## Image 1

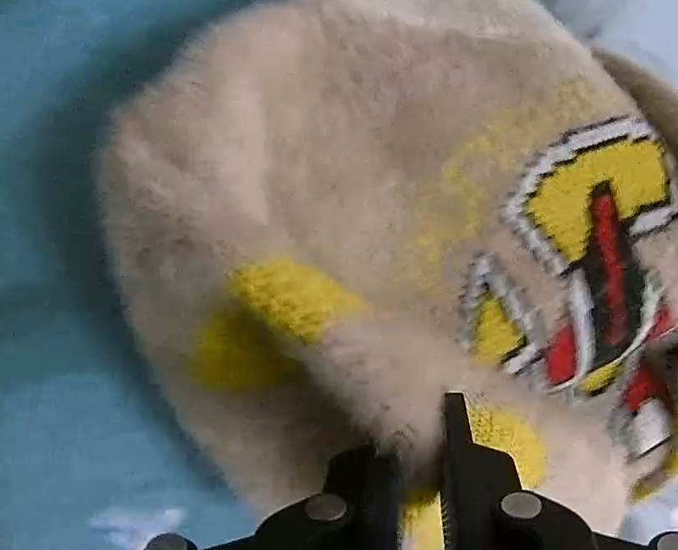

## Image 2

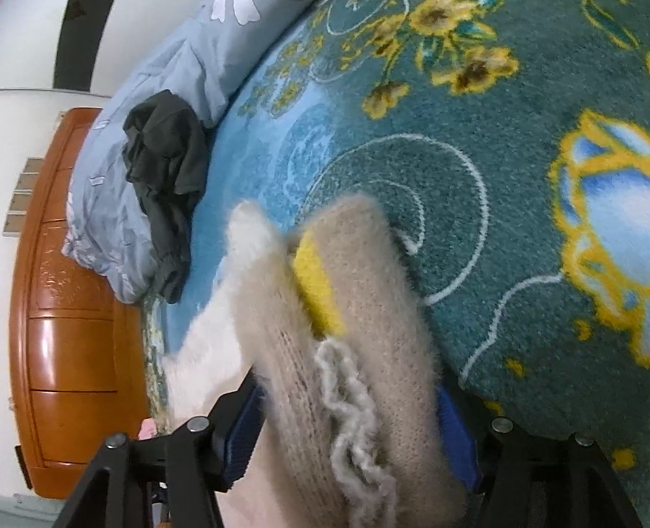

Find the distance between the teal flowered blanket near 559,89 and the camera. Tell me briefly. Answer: Maybe 7.5 cm.
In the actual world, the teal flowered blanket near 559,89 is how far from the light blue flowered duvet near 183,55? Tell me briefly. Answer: Roughly 48.8 cm in a straight line.
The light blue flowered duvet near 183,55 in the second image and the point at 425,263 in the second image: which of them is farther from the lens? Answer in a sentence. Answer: The light blue flowered duvet near 183,55 in the second image lies farther out.
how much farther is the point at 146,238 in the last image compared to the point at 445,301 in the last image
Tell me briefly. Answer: by 52.8 cm
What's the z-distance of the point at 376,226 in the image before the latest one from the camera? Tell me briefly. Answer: Depth: 14.5 cm.
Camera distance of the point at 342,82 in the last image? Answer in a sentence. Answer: It's about 18.1 cm away.
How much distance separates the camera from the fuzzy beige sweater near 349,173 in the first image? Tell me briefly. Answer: Roughly 14.6 cm from the viewpoint.
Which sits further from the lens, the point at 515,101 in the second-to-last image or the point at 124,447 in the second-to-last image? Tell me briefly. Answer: The point at 124,447 in the second-to-last image, I'd say.
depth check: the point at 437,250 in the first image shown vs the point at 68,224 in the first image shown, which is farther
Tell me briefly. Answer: Probably the point at 68,224 in the first image shown.
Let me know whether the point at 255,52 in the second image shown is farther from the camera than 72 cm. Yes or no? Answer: No
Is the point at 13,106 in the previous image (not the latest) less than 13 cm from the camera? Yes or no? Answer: No
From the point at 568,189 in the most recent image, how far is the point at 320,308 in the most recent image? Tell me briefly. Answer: Around 10.4 cm, point to point.
